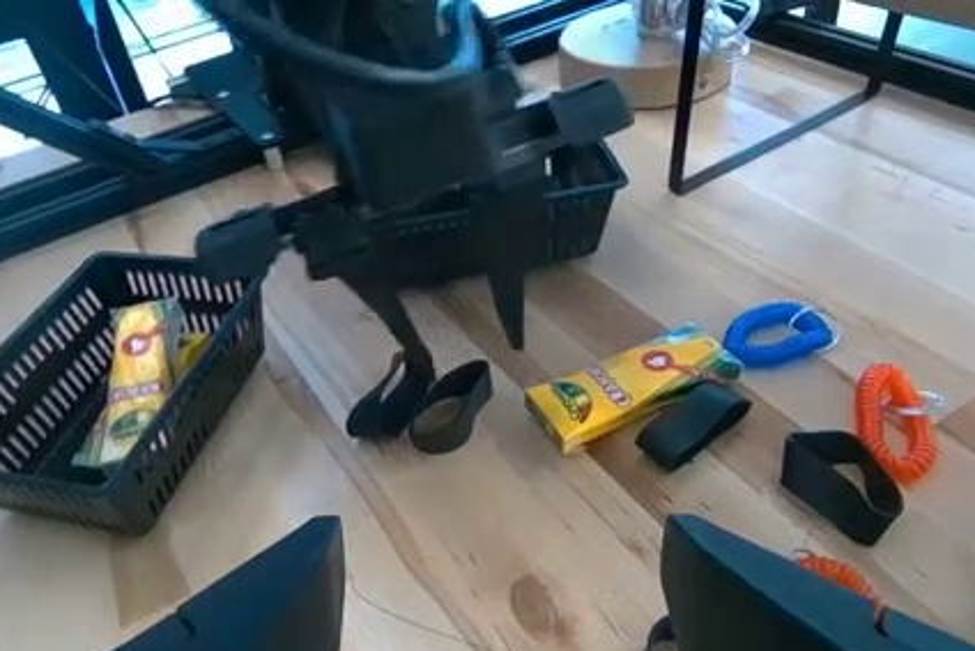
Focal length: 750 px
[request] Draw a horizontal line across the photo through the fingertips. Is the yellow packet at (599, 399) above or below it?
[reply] above
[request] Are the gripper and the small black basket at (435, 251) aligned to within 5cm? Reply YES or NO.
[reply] YES
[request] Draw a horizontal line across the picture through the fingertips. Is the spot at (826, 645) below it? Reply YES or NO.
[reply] YES
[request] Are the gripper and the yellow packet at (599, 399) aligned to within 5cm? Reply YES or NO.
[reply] NO
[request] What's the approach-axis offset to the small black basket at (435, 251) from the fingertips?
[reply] 33.6cm
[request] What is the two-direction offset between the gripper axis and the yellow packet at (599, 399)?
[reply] 5.8cm right / 6.0cm down
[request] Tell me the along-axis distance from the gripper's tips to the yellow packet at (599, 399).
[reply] 23.0cm
